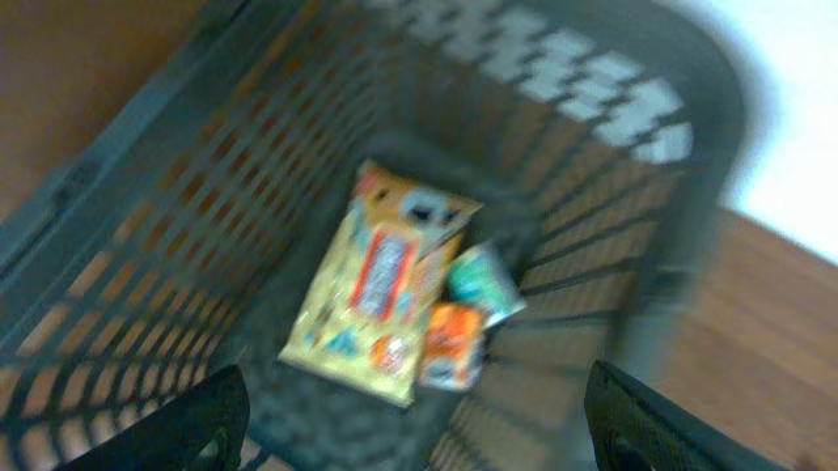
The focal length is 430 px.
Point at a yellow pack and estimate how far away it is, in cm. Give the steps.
Pixel: (356, 339)
Endpoints: (343, 382), (420, 186)
Size in the image = √((420 - 343)² + (382 - 186)²) = 211 px
Actual size ≈ 20.9 cm
Depth = focal length · actual size / size in the image = 430 · 20.9 / 211 = 42.6 cm
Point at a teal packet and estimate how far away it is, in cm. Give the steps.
Pixel: (481, 285)
Endpoints: (463, 253), (500, 321)
Size in the image = √((500 - 463)² + (321 - 253)²) = 77 px
Actual size ≈ 7.4 cm
Depth = focal length · actual size / size in the image = 430 · 7.4 / 77 = 41.3 cm
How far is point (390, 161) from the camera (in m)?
0.481
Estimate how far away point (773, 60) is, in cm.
36.6
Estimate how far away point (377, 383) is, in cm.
40.6
